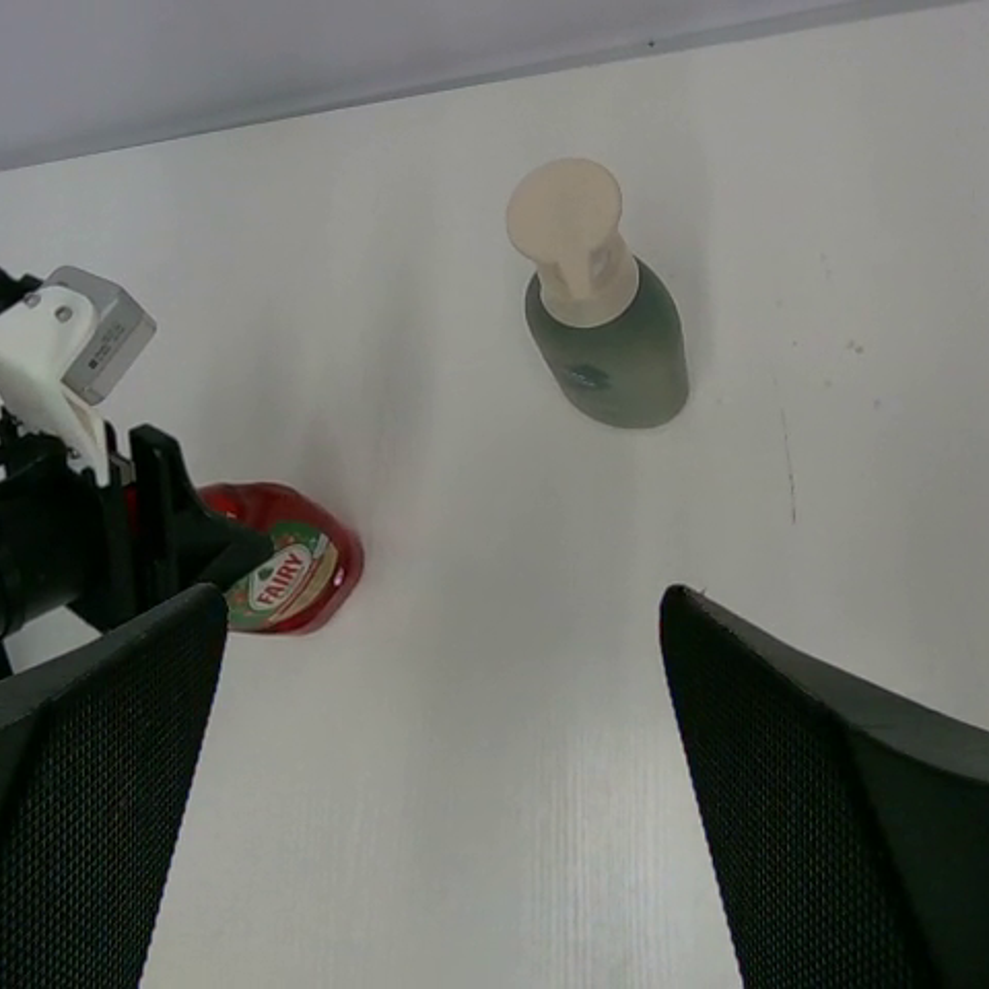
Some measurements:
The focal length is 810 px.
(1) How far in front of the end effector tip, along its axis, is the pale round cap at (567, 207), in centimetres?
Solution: 21.7 cm
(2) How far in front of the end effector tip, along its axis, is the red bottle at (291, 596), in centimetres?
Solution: 17.2 cm
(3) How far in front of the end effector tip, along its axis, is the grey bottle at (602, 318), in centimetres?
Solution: 22.4 cm
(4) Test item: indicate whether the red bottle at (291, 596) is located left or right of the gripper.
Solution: left
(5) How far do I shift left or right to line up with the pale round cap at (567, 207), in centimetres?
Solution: right by 4.9 cm
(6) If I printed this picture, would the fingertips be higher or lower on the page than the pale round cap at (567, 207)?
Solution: lower
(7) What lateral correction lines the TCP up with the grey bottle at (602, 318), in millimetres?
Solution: right by 73 mm
